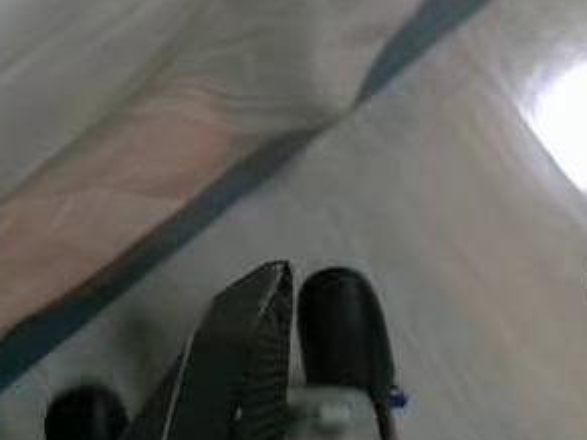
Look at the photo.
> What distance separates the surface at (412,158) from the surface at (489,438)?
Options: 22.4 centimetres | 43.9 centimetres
22.4 centimetres
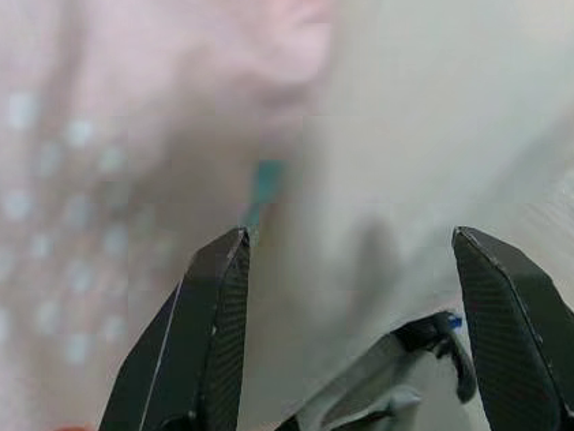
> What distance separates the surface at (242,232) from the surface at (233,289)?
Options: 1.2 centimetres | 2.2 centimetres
2.2 centimetres
